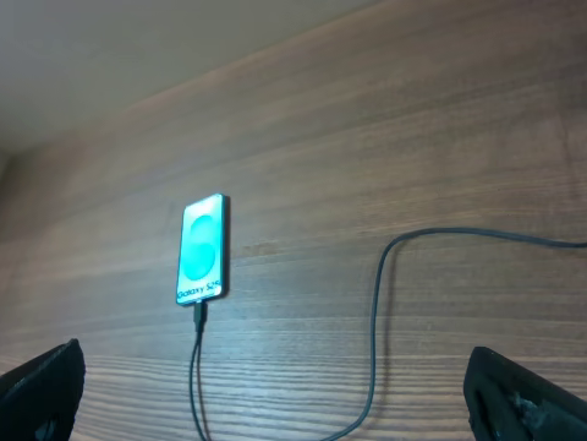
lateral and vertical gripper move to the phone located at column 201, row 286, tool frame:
Left 9.0 cm, down 19.8 cm.
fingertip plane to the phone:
32.6 cm.
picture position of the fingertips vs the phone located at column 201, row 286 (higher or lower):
Lower.
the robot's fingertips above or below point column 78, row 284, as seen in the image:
Below.
